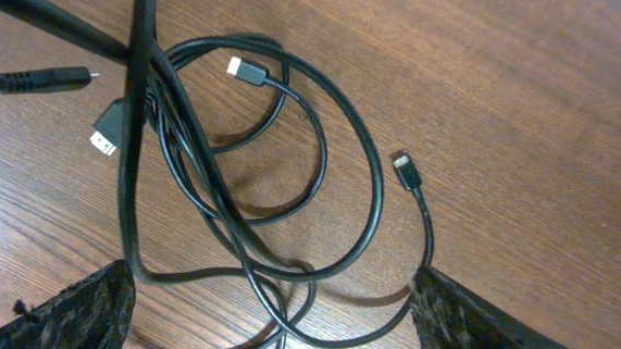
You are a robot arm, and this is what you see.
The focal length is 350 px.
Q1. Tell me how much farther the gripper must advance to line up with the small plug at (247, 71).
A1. 19.9 centimeters.

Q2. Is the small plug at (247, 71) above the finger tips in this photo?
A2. Yes.

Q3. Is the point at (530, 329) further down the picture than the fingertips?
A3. Yes.

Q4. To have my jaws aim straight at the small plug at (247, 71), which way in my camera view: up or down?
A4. Up.

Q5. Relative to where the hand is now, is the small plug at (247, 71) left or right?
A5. Left.

